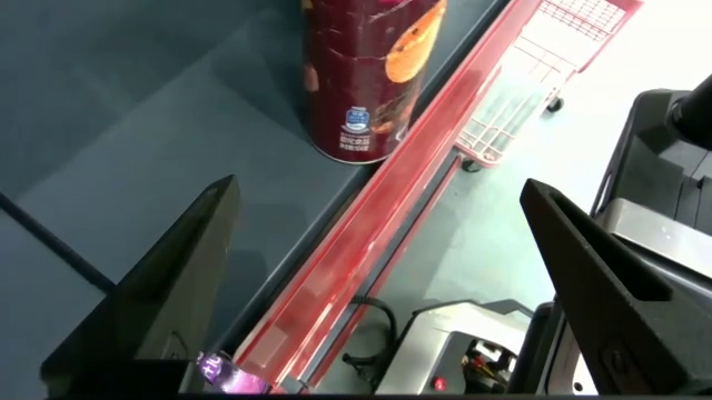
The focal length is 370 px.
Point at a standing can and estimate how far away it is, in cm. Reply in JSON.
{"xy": [361, 77], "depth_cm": 16.5}
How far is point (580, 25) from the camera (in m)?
0.880
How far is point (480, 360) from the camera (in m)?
0.974
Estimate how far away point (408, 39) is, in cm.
15.1
